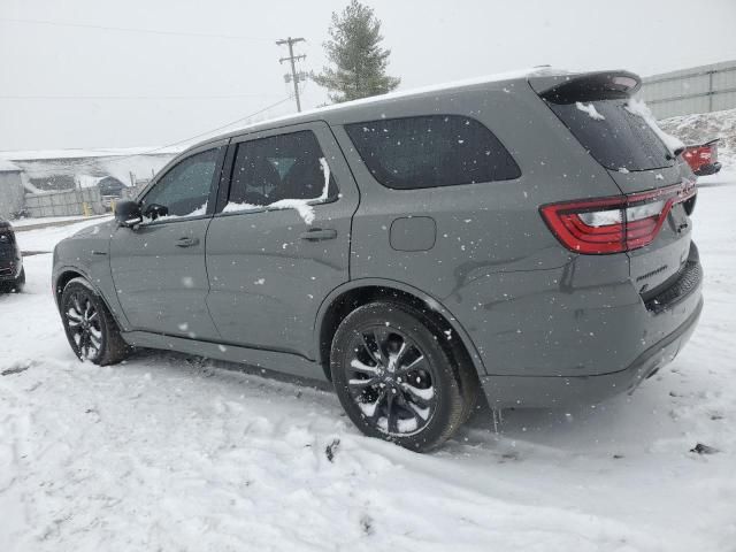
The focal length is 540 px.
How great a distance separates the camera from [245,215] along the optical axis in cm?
330

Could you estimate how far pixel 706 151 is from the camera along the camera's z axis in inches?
537

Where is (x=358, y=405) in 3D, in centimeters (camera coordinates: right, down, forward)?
(-5, 70, 294)

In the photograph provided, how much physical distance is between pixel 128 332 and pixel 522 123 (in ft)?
11.3

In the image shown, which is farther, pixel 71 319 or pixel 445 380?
pixel 71 319

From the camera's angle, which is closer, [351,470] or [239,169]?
[351,470]

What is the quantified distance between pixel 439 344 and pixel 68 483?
2.05 m

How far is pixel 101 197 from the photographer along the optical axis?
3472cm

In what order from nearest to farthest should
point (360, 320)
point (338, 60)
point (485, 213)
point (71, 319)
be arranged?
point (485, 213)
point (360, 320)
point (71, 319)
point (338, 60)

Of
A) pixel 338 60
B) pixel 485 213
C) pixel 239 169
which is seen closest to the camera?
pixel 485 213

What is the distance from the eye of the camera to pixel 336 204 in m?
2.85

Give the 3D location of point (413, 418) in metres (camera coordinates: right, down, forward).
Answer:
(0.23, 0.73, 2.79)

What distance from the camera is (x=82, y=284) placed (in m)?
4.57

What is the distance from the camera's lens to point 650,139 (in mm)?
2691

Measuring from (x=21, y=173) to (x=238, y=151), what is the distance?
1622 inches

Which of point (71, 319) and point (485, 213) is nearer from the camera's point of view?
point (485, 213)

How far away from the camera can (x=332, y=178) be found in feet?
9.51

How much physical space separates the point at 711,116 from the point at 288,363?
25.6 meters

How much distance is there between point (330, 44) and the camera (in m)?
29.3

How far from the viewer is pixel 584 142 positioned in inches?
89.9

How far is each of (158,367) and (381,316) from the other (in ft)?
8.67

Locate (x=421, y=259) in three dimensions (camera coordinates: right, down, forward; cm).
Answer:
(25, -8, 251)

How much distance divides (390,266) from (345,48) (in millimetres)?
29076
